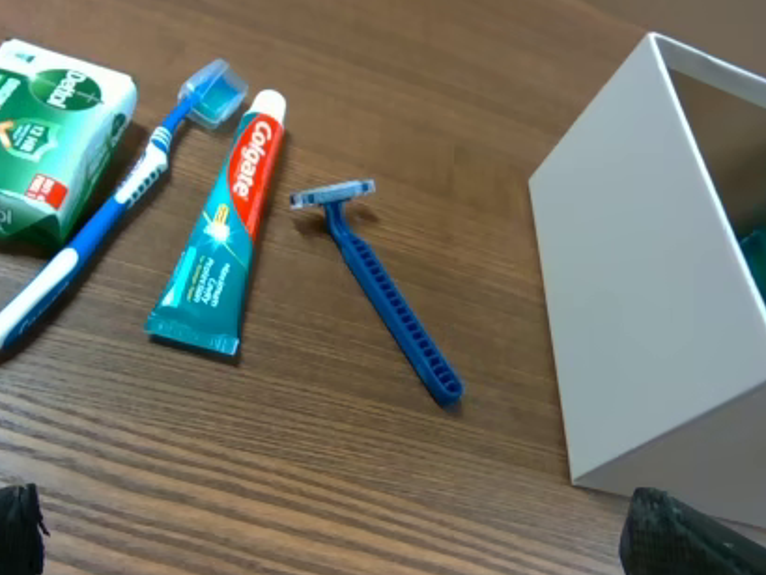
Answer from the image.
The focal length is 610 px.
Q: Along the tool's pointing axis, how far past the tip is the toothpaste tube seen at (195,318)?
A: 13.0 cm.
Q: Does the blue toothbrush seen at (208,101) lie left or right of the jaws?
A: Left.
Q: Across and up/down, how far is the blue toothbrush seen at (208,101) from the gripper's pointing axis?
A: 6.2 cm to the left, 3.0 cm up.
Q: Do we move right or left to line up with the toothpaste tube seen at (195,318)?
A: Left.
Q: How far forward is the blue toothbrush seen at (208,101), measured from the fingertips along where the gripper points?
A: 23.5 cm.
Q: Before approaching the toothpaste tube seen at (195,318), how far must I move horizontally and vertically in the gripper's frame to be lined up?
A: 5.2 cm to the left, 3.3 cm down.
